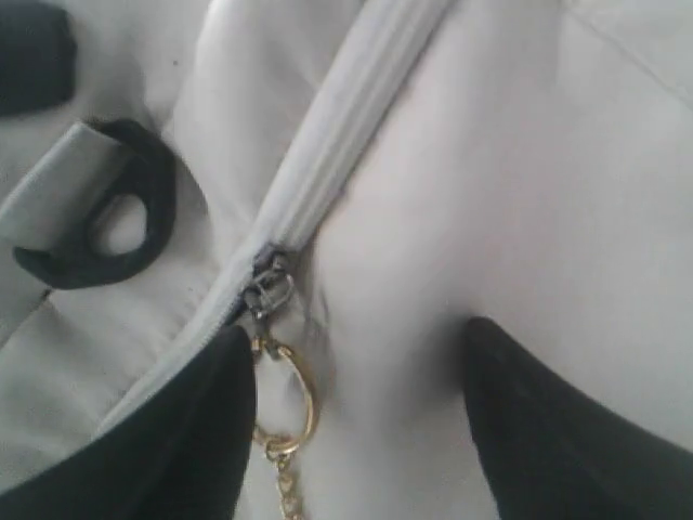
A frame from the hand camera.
1. How far into the scene is the surface at (305, 88), counting from the camera in centimeters?
12.0 cm
2. What is the depth value of the surface at (279, 274) in centimeters?
12.9 cm
3. What's the depth to the surface at (368, 221) in centimeters?
12.4 cm
